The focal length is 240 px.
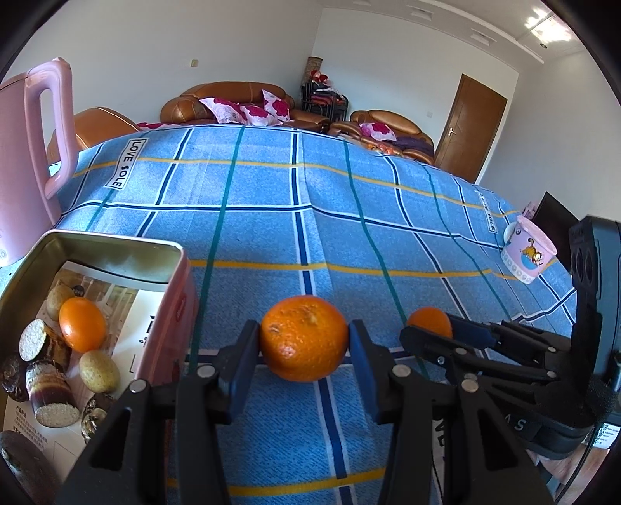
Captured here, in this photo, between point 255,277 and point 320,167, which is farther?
point 320,167

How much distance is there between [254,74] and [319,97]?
112.6cm

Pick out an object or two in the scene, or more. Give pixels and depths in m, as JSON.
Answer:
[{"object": "tin", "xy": [116, 248], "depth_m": 0.129}]

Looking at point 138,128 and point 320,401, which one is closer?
point 320,401

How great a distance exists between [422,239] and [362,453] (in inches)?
9.81

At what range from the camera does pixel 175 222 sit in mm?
208

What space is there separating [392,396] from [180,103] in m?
2.48

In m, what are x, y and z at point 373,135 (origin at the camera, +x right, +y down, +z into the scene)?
(0.949, -1.750, 2.758)

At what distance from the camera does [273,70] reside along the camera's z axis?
2.58 meters

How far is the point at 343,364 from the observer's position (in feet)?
0.46

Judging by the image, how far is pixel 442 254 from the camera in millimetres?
258

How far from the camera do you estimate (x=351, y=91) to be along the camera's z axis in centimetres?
320.2

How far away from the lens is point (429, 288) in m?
0.21

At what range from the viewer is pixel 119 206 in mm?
204

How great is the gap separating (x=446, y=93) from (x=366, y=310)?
4.35 m

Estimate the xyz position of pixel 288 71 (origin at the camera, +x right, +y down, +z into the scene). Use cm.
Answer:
(-23.7, -308.5, 284.2)

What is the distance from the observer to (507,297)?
217 mm

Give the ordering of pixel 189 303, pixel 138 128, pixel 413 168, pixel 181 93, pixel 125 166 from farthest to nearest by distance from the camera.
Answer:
pixel 181 93 → pixel 138 128 → pixel 413 168 → pixel 125 166 → pixel 189 303
